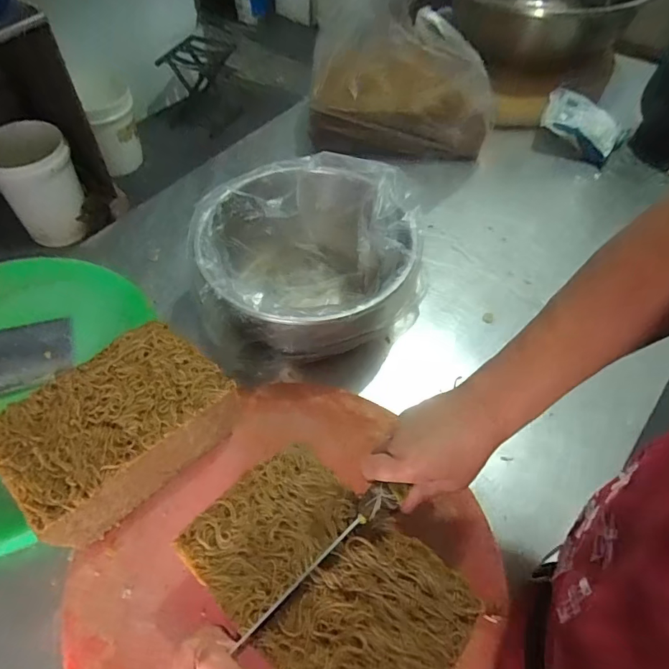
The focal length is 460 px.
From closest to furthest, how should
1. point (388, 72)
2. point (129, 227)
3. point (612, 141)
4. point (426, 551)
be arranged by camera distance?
point (426, 551), point (129, 227), point (388, 72), point (612, 141)

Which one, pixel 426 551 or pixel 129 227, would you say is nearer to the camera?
pixel 426 551

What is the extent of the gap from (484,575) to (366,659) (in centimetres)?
15.9

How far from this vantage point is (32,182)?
61.77 inches

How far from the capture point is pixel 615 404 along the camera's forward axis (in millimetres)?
569

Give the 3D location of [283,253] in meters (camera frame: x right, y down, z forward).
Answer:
(-0.074, -0.107, 0.634)

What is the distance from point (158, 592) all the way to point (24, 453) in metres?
0.18

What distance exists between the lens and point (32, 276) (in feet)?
1.98

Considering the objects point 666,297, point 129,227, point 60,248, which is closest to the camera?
point 666,297

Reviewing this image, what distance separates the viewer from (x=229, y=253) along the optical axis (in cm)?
63.8

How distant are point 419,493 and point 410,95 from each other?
61.1cm

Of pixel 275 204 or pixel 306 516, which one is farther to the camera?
pixel 275 204

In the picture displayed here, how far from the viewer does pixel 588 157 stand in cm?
85.2

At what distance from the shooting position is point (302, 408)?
1.703 feet

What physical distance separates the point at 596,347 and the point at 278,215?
15.92 inches

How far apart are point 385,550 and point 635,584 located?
7.98 inches

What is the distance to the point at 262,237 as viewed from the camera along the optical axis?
2.015ft

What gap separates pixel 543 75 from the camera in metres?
0.89

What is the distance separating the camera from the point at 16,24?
4.354 feet

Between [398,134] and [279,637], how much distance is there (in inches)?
29.74

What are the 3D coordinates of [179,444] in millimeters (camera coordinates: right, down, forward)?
(-153, 108, 425)

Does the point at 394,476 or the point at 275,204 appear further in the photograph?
the point at 275,204

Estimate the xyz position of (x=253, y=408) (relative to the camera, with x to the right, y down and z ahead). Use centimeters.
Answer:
(-9.5, 8.5, 50.9)
